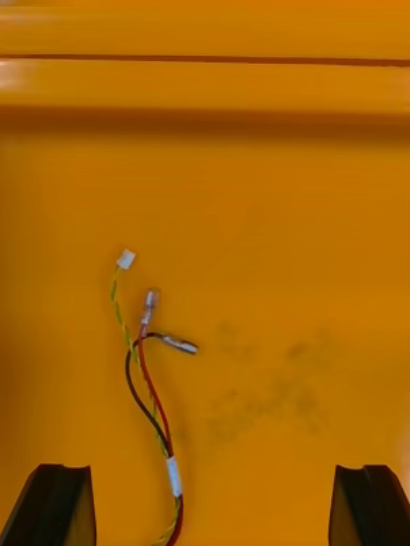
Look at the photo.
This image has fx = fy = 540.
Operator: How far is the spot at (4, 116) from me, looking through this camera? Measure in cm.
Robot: Approximately 23.7 centimetres.
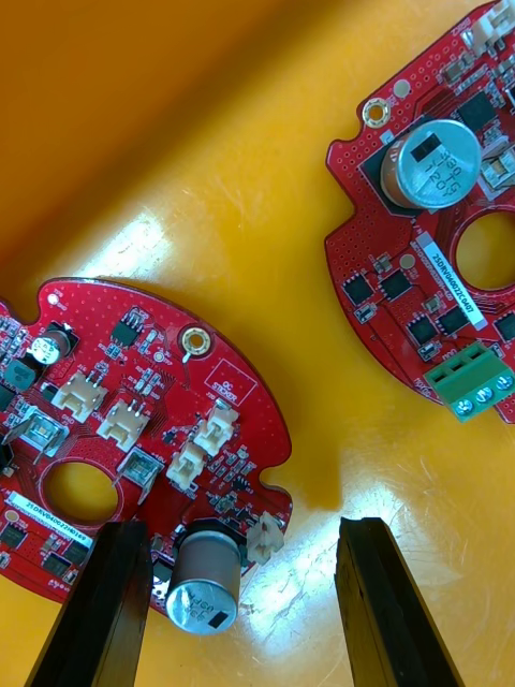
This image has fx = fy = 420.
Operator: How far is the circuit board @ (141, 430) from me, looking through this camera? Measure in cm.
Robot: Approximately 9.5 centimetres.
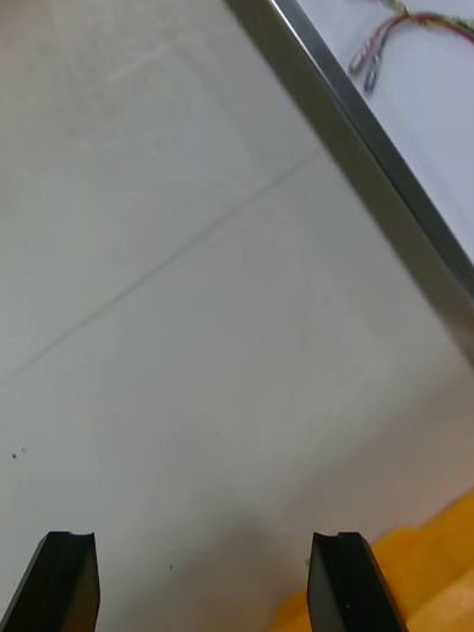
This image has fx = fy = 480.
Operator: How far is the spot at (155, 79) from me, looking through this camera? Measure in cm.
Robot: Approximately 25.0 centimetres.
